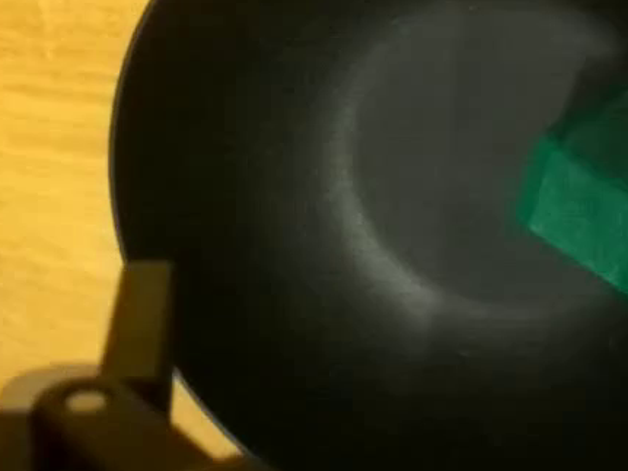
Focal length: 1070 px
- the depth at the bowl located at (249, 114)? Tell me briefly.
- Depth: 30.1 cm.
- Pick the nearer of pixel (70, 161) and pixel (614, 174). Tell me briefly.
- Should be pixel (614, 174).
- how far between the bowl located at (249, 114) and pixel (477, 282)
Tell me briefly.
- ~8.1 cm
- Depth estimate for pixel (430, 260), please. Answer in a sentence.
- It's about 31.5 cm away.
- I need the depth offset of pixel (50, 92) relative to pixel (477, 282), please. Answer in a sentence.
- It's 5.4 cm deeper.
- Give the depth of pixel (481, 61) relative to the camera. Tell me briefly.
- Estimated at 29.2 cm.
